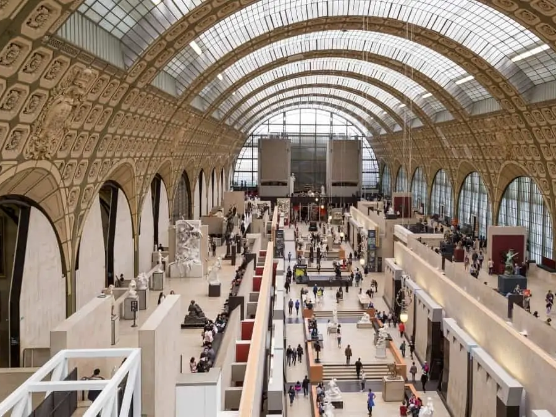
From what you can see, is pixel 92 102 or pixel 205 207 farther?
pixel 205 207

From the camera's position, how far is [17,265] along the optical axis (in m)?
21.4

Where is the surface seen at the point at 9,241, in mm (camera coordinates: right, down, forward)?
(-9067, 1109, 21875)

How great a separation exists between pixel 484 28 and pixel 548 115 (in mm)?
5700

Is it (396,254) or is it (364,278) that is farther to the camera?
(364,278)

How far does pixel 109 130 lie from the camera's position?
85.2ft

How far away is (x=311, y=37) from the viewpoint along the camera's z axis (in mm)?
44252

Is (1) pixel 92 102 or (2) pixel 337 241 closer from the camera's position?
(1) pixel 92 102

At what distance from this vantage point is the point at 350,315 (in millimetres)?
39776

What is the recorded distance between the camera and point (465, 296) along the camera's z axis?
25152mm

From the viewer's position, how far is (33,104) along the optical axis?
1800cm

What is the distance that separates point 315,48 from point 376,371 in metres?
25.0

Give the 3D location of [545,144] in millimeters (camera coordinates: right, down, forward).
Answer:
(15476, -3688, 35766)

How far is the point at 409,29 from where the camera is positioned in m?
35.0

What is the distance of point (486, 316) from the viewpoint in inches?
881

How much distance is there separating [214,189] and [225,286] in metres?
41.6

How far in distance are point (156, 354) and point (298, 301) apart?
102ft

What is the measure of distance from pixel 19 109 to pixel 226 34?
1853cm

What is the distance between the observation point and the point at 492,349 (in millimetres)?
21913

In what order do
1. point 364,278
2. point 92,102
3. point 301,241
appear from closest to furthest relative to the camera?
point 92,102
point 364,278
point 301,241

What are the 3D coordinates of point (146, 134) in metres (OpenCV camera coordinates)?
(-6.76, -3.83, 32.98)

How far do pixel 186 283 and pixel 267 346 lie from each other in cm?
789

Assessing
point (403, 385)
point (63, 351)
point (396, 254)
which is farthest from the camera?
point (396, 254)
